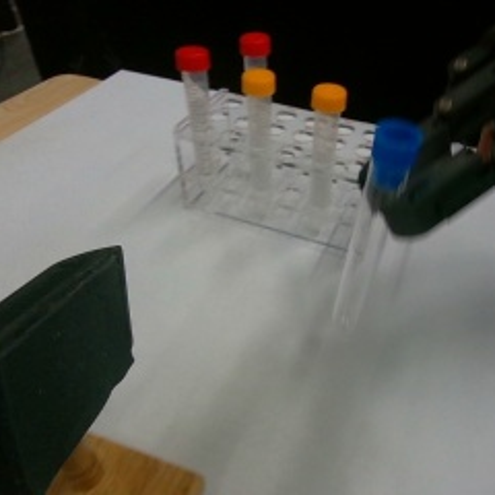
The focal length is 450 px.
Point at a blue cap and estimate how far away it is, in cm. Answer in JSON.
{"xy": [399, 139], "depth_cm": 15.4}
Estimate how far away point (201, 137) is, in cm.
33.1
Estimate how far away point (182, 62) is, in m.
0.295
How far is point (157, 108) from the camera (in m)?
0.499
